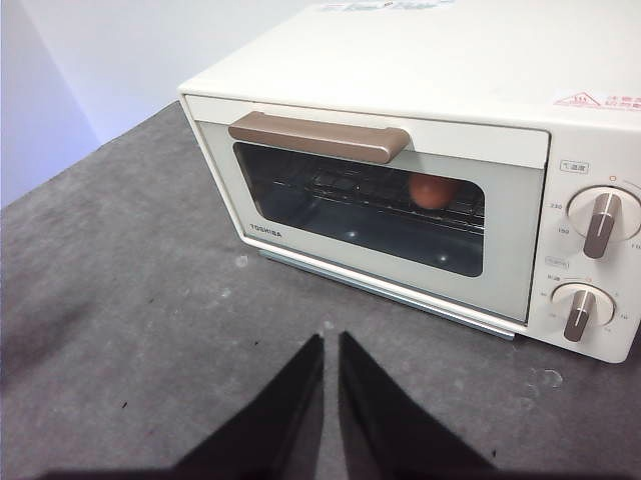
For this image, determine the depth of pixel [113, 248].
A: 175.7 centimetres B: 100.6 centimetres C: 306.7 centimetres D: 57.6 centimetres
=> D
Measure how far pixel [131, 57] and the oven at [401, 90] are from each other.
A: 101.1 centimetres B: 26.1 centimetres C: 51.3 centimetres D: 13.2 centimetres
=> A
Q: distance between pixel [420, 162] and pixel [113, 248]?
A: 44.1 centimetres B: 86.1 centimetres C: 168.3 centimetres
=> A
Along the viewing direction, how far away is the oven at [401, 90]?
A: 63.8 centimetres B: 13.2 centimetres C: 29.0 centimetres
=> C
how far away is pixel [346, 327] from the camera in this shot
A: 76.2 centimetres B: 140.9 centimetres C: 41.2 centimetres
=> C
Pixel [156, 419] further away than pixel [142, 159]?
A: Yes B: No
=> B
